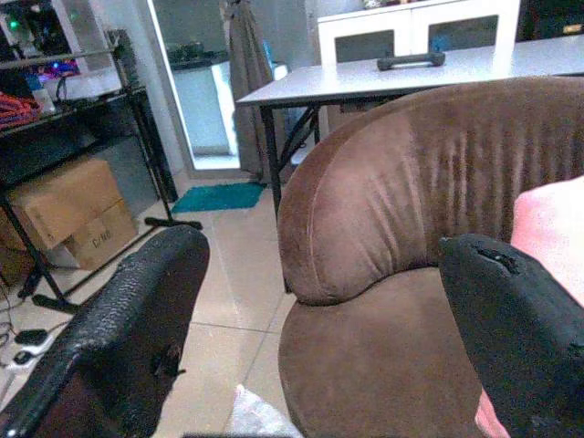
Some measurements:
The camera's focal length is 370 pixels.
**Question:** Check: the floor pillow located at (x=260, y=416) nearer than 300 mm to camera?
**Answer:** No.

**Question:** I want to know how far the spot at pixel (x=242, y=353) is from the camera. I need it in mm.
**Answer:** Approx. 1145 mm.

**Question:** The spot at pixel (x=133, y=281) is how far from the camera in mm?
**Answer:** Approx. 70 mm.

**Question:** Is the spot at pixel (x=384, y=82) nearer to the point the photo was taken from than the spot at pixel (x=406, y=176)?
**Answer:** No.

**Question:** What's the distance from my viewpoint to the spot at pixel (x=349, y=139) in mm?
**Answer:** Approx. 757 mm.

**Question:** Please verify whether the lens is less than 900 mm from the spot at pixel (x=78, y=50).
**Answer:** No.

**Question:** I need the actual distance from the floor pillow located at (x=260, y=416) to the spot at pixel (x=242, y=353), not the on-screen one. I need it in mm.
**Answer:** Approx. 601 mm.

